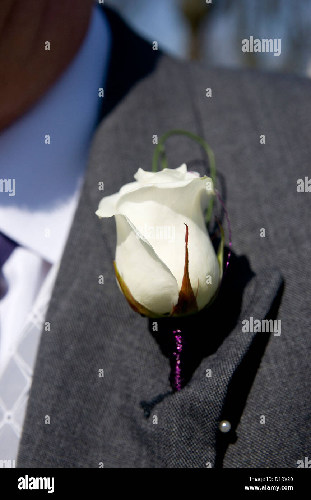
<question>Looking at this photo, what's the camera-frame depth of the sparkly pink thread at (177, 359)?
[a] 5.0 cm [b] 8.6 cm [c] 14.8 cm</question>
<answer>[c]</answer>
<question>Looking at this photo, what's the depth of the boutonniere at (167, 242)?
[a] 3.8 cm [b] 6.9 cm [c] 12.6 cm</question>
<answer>[c]</answer>
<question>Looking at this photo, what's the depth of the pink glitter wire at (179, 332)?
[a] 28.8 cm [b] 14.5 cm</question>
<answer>[b]</answer>
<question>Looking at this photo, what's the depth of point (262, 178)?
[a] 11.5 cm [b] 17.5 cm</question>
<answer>[b]</answer>
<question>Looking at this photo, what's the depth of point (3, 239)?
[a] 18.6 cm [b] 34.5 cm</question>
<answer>[a]</answer>
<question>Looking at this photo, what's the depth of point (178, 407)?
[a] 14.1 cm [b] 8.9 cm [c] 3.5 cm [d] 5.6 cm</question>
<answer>[a]</answer>
